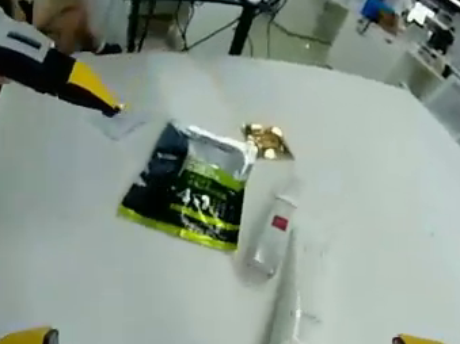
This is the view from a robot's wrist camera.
Q: To pick up the green packet, how wide is it across? Give it in cm. No need to be exact.
A: roughly 11cm
Q: How far back from the lens is the desk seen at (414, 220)? Give it in cm. No need to be exact.
A: Looks like 38cm.
Q: Tell me how far it is between the desk and the green packet seen at (190, 190). Give it in cm. No need to be exact.
A: Straight line: 35cm.
Q: From where this photo was taken, how far away is the green packet? Give it in cm. No need to be exact.
A: Somewhere near 29cm.
Q: Depth estimate for the white tube, please. Give it in cm. No need to be exact.
A: Maybe 20cm.
